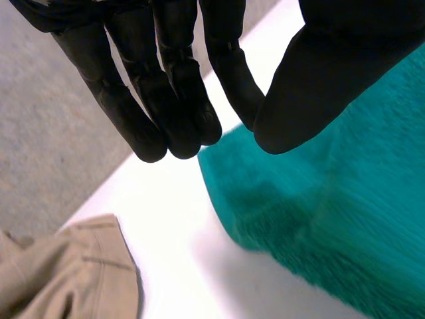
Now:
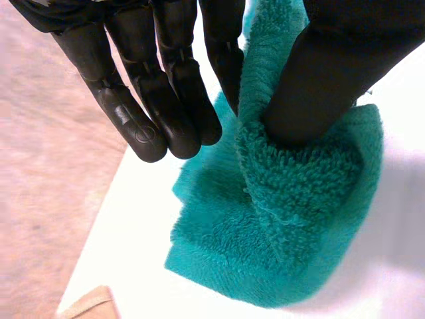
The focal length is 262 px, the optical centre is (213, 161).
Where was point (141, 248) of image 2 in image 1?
[155, 194]
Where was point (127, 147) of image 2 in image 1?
hidden
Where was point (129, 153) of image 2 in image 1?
hidden
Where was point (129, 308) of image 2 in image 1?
[134, 232]
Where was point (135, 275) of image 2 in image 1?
[144, 212]
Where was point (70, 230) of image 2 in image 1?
[87, 173]
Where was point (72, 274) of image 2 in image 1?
[74, 212]
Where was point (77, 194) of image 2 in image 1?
[104, 146]
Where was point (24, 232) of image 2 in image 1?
[52, 161]
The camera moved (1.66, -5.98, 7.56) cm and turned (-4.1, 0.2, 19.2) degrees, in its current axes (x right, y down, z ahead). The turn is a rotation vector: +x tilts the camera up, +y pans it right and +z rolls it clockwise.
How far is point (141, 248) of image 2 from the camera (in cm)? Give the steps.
In image 1: (155, 194)
Lens distortion: small
With the camera's turn undone = (155, 194) rotated by (4.1, -0.2, -19.2) degrees = (165, 193)
Parallax in y = 193 - 248 = -55 px
Pixels from centre = 193 - 161 = 32 px
Depth = (focal length * move down - pixels from centre * move ahead) / parallax = (262 * (-5.98) - 32 * 7.56) / (-55) = (-1566.76 - 241.92) / (-55) = -1808.68 / (-55) = 32.9 cm
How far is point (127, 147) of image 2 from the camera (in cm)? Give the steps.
In image 1: hidden, so can't triangulate
Depth: about 58.4 cm
